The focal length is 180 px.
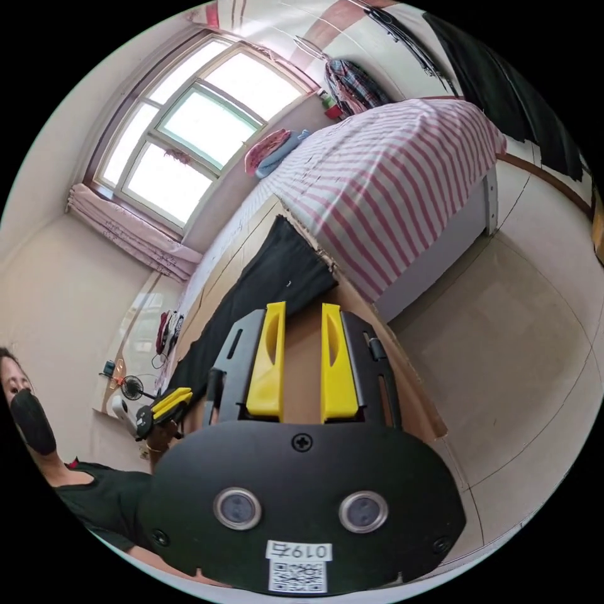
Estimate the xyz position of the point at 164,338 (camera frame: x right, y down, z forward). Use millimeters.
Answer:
(-1363, 331, 1396)

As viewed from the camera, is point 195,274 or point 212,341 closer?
point 212,341

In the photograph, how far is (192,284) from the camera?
210.1 cm

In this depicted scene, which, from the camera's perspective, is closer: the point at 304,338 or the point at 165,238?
the point at 304,338

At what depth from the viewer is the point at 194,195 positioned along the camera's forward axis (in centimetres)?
235.4

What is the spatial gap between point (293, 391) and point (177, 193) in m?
3.568

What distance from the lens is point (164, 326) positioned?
54.48 inches

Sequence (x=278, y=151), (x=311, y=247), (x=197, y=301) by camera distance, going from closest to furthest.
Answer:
(x=311, y=247) < (x=197, y=301) < (x=278, y=151)

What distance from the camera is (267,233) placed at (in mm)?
599

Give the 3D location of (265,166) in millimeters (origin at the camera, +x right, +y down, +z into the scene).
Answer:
(-457, -1663, 1710)

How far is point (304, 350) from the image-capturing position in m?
0.234

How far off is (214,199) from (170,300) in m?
1.763

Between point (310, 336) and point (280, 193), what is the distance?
3.105 ft

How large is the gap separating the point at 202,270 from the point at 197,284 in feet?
0.851

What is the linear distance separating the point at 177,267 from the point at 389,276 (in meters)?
3.240

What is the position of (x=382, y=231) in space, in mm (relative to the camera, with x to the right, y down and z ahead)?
(206, -192, 410)

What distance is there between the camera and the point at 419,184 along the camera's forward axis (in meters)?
0.339

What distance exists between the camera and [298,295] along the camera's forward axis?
27.1 cm

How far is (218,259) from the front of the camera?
4.699 feet

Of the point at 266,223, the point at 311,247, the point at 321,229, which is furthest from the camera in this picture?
the point at 266,223

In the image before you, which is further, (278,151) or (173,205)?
(173,205)

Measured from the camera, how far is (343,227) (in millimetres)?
399

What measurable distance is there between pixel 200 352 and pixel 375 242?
0.664 meters
